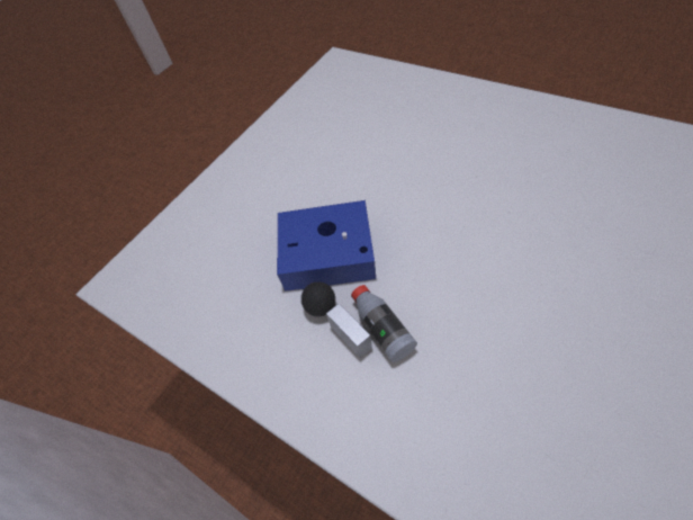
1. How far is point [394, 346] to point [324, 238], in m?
0.22 m
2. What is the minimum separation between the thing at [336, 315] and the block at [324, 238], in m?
0.06 m
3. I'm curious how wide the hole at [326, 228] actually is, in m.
0.03 m
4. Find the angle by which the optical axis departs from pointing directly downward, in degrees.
35°
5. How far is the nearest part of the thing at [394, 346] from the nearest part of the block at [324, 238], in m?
0.03 m
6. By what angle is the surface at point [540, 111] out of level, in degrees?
0°
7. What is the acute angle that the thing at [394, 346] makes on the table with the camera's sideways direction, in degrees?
58°
